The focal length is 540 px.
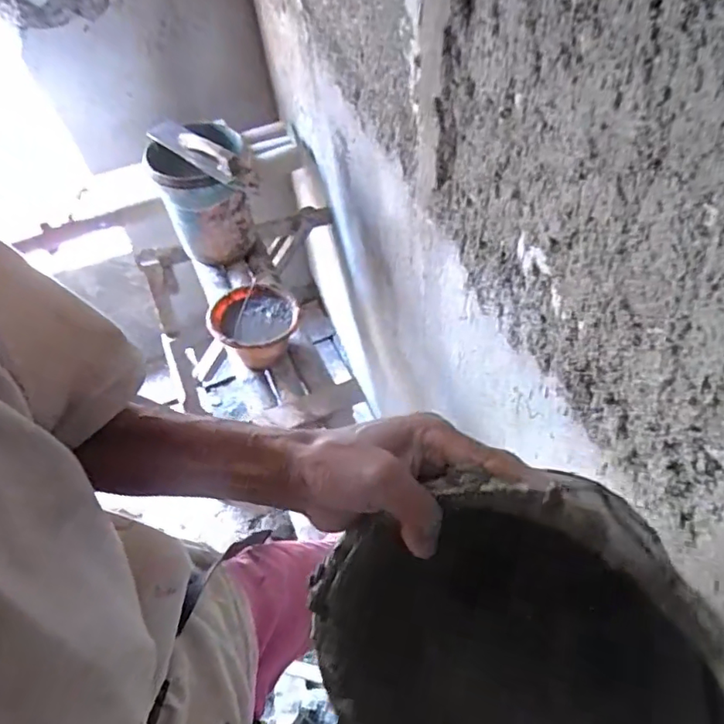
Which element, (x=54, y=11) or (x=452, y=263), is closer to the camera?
(x=452, y=263)

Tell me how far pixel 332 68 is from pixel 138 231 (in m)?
1.139

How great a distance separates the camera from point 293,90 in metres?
2.064

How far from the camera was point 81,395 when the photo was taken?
13.98 inches

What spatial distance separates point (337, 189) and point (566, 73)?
1367mm

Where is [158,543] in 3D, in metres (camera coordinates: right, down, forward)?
(-0.168, 0.150, 0.445)

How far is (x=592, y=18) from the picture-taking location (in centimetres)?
61.9

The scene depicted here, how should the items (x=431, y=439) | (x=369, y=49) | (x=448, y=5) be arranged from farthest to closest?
(x=369, y=49) > (x=448, y=5) > (x=431, y=439)

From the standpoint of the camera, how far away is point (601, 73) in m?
0.637

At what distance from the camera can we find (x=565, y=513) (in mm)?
262

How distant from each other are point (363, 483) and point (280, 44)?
223.3 cm

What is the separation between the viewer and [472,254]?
3.575 ft

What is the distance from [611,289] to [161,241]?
6.521 ft

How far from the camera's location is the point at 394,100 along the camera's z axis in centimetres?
123.2

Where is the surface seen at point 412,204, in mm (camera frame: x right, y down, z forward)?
(122, -379, 1296)

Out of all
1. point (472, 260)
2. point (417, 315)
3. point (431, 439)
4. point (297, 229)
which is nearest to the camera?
point (431, 439)

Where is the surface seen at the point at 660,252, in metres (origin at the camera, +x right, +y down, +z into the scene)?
(0.352, -0.129, 0.634)

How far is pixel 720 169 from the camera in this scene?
1.734 ft

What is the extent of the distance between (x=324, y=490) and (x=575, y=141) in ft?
2.031

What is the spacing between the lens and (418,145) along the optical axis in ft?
3.798

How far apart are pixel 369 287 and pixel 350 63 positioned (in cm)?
92.0

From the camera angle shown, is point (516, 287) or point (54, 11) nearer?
point (516, 287)

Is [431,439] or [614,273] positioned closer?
[431,439]
